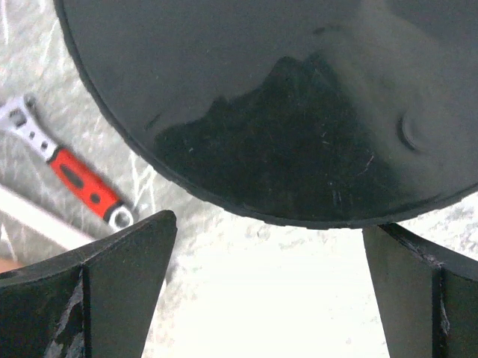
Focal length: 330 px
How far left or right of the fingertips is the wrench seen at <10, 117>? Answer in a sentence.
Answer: Compared with the fingertips, the wrench seen at <10, 117> sits off to the side by 0.334 m left.
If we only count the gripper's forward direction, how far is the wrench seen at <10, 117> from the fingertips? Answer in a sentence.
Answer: The remaining forward travel before the fingers are even with the wrench seen at <10, 117> is 0.233 m.
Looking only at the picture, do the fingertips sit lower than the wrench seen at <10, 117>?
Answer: Yes.
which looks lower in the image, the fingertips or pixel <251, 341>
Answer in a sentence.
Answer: In the image, pixel <251, 341> appears lower than the fingertips.
